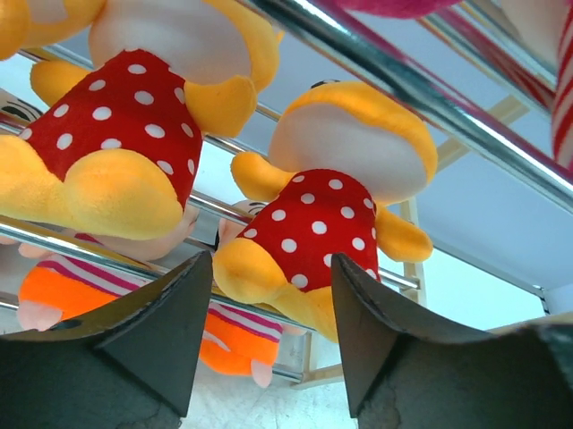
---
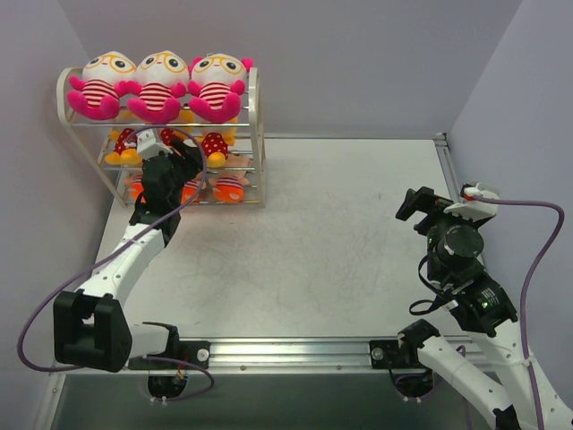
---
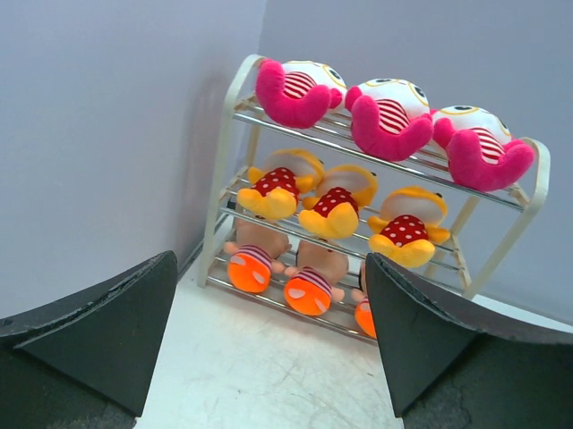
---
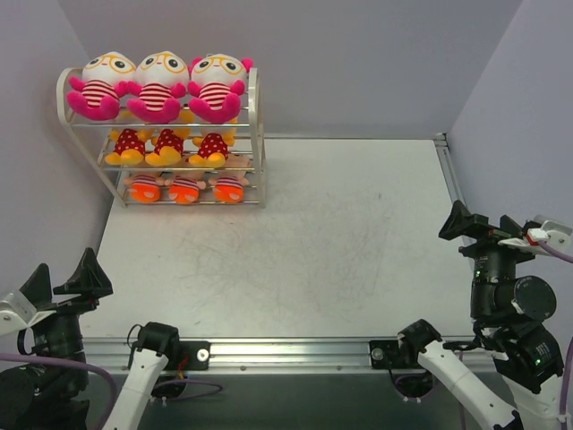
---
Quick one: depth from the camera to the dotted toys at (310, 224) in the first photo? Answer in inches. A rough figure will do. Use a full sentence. In camera coordinates, the dotted toys at (310, 224) in the first photo has a depth of 8 in.
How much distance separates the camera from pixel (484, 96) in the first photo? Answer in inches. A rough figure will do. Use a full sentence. Pixel (484, 96) in the first photo sits 17 in from the camera.
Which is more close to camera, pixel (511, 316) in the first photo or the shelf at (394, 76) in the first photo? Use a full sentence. Between pixel (511, 316) in the first photo and the shelf at (394, 76) in the first photo, the one that comes first in depth is the shelf at (394, 76) in the first photo.
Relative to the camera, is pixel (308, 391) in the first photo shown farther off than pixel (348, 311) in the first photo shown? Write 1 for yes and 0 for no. 1
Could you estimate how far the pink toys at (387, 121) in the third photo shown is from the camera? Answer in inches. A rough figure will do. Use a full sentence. The distance from the camera to the pink toys at (387, 121) in the third photo shown is 19 in.
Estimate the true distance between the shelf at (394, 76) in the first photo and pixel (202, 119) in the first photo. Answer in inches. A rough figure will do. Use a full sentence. Going straight from the shelf at (394, 76) in the first photo to pixel (202, 119) in the first photo covers 5 in.
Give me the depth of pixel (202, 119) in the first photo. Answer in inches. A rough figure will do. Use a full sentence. From the lens, pixel (202, 119) in the first photo is about 7 in away.
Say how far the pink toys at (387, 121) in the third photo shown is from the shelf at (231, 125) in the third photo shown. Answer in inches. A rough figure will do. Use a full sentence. The distance of the pink toys at (387, 121) in the third photo shown from the shelf at (231, 125) in the third photo shown is about 9 in.
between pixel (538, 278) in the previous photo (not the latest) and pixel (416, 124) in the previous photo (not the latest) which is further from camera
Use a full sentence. Given pixel (538, 278) in the previous photo (not the latest) and pixel (416, 124) in the previous photo (not the latest), the farther one from the lens is pixel (538, 278) in the previous photo (not the latest).
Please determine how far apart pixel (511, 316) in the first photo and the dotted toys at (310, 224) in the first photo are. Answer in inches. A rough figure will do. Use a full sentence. Going straight from pixel (511, 316) in the first photo to the dotted toys at (310, 224) in the first photo covers 27 in.
